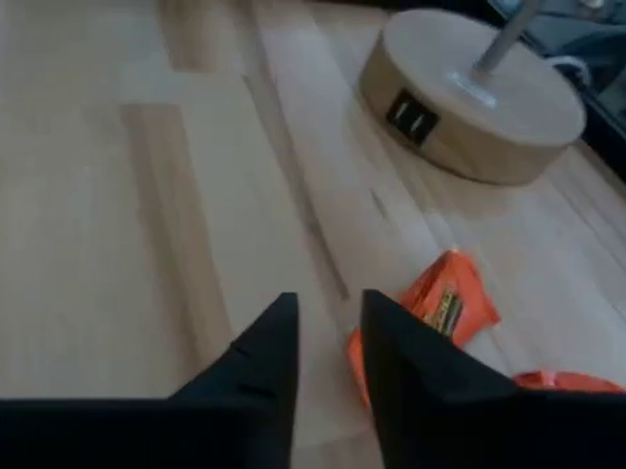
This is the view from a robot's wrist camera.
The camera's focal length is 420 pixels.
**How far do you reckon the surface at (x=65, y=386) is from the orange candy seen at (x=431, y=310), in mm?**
126 millimeters

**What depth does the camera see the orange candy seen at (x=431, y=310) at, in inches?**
6.2 inches

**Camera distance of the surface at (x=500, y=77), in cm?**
27.2 centimeters

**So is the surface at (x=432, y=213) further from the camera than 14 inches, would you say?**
nope

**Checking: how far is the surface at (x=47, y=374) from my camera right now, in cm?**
12.8 centimeters

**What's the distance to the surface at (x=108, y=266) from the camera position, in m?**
0.155 meters

